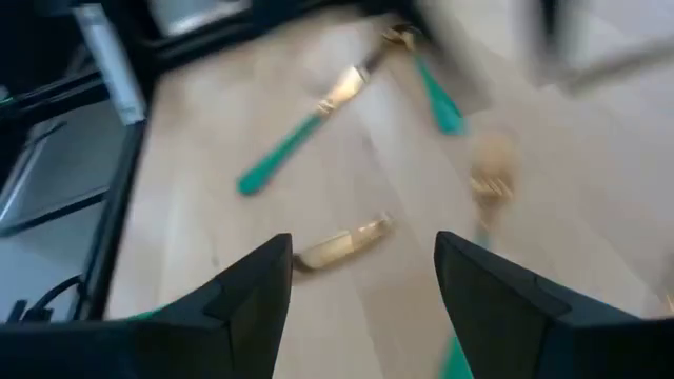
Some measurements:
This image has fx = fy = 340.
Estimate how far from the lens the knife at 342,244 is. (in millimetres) 231 millimetres.
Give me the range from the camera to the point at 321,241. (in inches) 9.4 inches.
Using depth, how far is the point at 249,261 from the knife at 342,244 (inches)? 6.1 inches.
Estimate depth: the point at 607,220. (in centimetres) 19.7 centimetres.
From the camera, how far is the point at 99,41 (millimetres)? 413 millimetres.
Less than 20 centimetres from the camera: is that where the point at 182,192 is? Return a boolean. False
